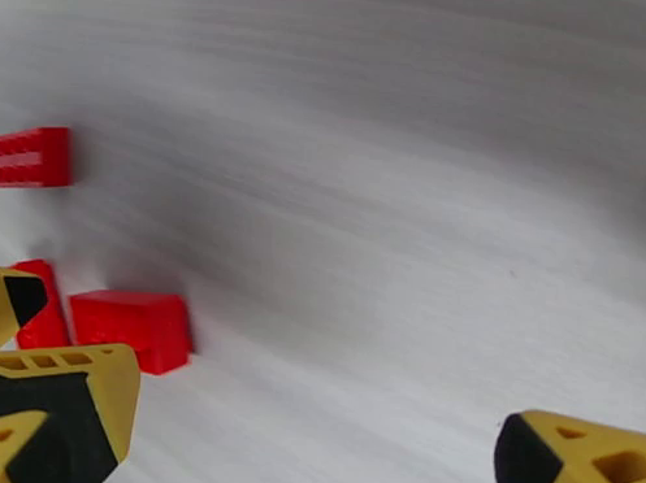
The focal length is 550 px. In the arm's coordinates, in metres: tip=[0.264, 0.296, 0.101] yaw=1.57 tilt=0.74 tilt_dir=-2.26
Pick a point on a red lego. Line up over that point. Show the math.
Red lego: at (30, 157)
Where the gripper would land: (465, 326)
Offset right in the image ≈ -0.221 m
Offset up in the image ≈ 0.056 m
Image right, in the arm's axes = (cos(yaw), sin(yaw)) = (cos(1.57), sin(1.57)) = (0.001, 1.000)
Image up, in the arm's axes = (-sin(yaw), cos(yaw)) = (-1.000, 0.001)
Move = offset right × image right + offset up × image up = -0.221 × (0.001, 1.000) + 0.056 × (-1.000, 0.001) = (-0.056, -0.221) m
Target = tip + move = (0.264, 0.296) + (-0.056, -0.221) = (0.208, 0.075) m
Length of the move = √((-0.056)² + (-0.221)²) = 0.228 m
Lined up before moving (within 0.02 m)? 0.228 ≥ 0.02, so no
